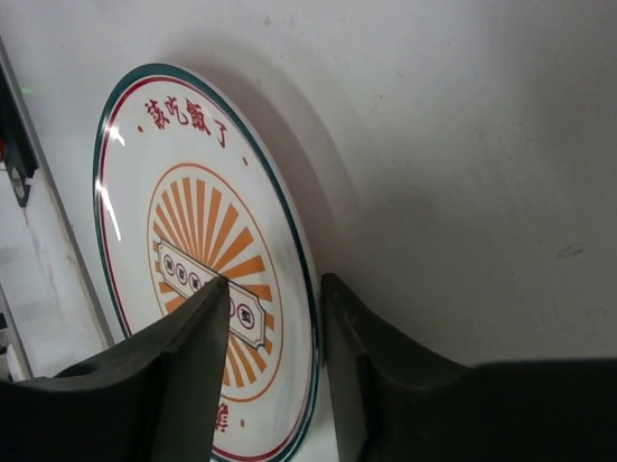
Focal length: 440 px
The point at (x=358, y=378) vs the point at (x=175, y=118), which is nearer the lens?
the point at (x=358, y=378)
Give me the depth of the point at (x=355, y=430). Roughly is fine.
approx. 0.08 m
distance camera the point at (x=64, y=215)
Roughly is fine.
approx. 0.34 m
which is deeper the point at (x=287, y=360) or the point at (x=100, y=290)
the point at (x=100, y=290)
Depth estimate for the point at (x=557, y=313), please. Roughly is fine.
approx. 0.10 m
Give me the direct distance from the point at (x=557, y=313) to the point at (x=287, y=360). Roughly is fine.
approx. 0.09 m
